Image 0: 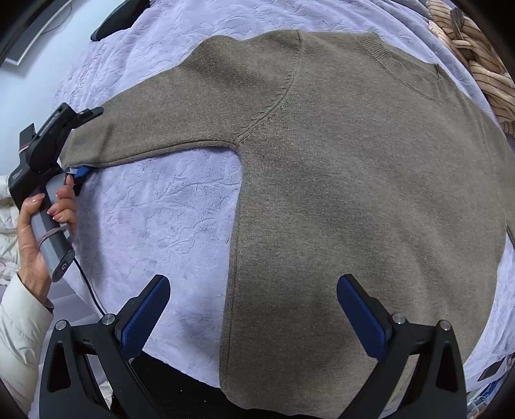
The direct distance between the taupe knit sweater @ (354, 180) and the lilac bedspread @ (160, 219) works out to 18.5 cm.
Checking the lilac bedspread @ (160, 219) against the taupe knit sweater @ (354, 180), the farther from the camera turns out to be the lilac bedspread.
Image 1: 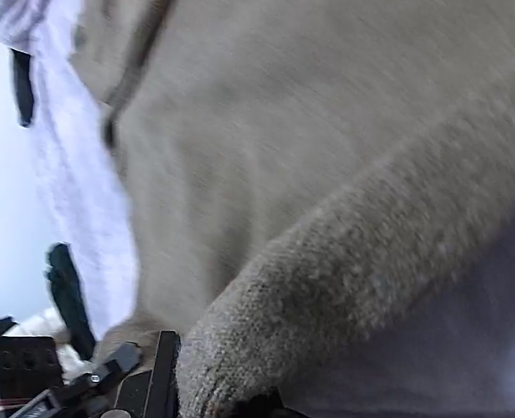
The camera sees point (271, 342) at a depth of 8.8 cm.
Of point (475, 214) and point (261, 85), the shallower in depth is point (475, 214).
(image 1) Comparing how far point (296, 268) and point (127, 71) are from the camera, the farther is point (127, 71).
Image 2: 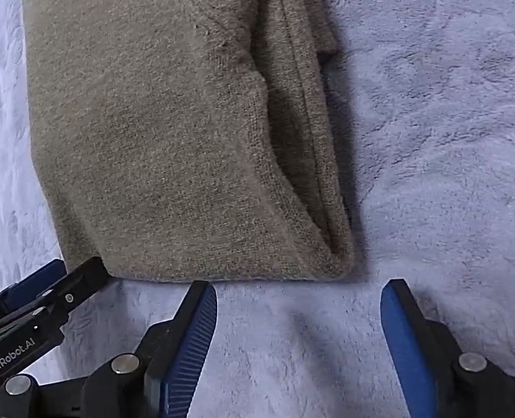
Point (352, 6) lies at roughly 13.6 cm from the camera.
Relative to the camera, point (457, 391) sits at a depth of 6.7 cm.
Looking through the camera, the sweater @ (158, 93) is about 15.8 cm away.
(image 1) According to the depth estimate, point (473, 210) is 8.6 cm from the camera.
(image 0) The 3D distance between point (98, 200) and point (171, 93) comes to 17.0 cm.
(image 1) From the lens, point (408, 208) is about 8.9 cm away.
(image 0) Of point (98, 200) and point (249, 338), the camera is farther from point (98, 200).
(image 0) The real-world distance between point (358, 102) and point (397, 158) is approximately 6.4 cm.
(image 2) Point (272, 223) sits 14.3 cm from the camera.
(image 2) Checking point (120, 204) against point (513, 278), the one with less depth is point (513, 278).
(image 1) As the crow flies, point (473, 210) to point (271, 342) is 6.0 cm.
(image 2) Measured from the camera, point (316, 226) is 13.0 cm away.
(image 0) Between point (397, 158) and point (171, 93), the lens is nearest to point (397, 158).
